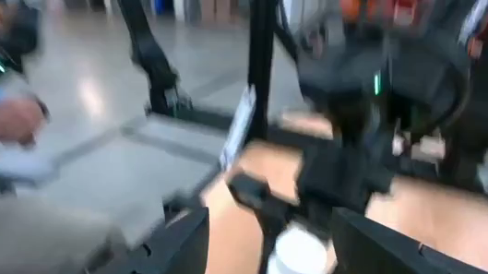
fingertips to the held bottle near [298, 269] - 105 millimetres
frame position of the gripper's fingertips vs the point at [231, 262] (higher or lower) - higher
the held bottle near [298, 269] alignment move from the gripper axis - right by 28 millimetres; down by 77 millimetres
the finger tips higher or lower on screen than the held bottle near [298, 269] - higher
